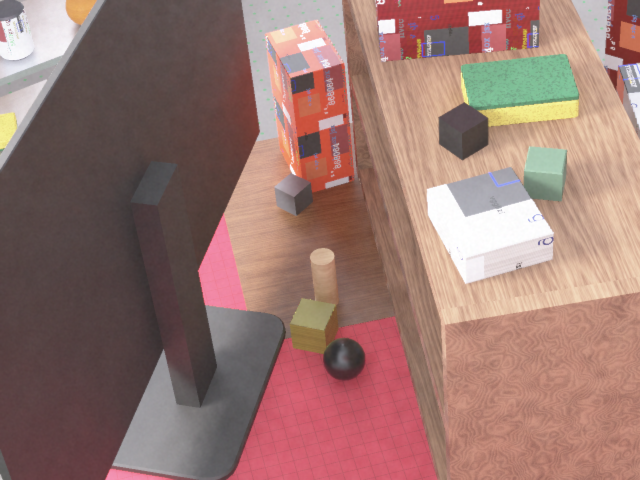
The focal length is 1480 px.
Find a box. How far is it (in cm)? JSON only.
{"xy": [490, 225], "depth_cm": 117.1}
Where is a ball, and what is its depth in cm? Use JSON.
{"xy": [344, 359], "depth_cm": 145.2}
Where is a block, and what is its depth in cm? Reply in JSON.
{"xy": [314, 325], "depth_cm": 148.8}
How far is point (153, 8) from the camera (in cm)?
128.2
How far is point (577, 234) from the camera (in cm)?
119.9
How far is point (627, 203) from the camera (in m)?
1.221
